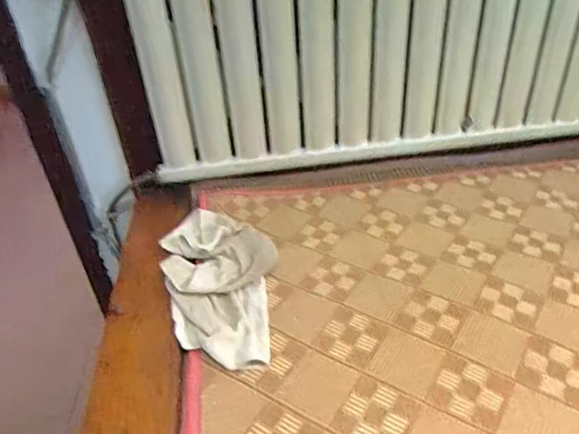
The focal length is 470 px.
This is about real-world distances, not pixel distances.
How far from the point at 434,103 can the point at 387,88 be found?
0.402 feet

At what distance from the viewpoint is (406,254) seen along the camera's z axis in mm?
946

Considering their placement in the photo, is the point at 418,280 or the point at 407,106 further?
the point at 407,106

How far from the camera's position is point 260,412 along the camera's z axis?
2.224 ft

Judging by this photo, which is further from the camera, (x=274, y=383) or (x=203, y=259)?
(x=203, y=259)

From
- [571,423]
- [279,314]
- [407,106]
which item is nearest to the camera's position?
[571,423]

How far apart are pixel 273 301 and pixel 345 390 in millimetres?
215

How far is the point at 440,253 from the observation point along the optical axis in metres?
0.93

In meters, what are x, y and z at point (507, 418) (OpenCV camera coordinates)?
(0.303, 0.280, 0.634)

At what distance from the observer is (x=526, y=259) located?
88.5cm

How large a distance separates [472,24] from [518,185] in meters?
0.38

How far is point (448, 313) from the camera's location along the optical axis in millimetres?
792

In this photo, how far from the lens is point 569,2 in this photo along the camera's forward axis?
1019 mm

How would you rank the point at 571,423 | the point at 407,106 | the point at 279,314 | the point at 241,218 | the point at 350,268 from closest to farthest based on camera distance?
the point at 571,423
the point at 279,314
the point at 350,268
the point at 241,218
the point at 407,106

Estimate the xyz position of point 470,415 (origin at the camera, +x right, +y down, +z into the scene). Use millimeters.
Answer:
(255, 278, 645)

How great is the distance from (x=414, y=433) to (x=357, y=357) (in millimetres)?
147

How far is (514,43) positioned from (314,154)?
0.54 metres

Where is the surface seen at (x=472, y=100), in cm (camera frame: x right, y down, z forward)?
(44.8, -28.5, 112.4)

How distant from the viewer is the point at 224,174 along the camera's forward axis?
1117 mm

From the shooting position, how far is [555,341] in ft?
2.40

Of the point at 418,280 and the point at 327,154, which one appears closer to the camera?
the point at 418,280

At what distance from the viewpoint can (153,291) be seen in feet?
2.83

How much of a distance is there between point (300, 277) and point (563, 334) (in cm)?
46.2
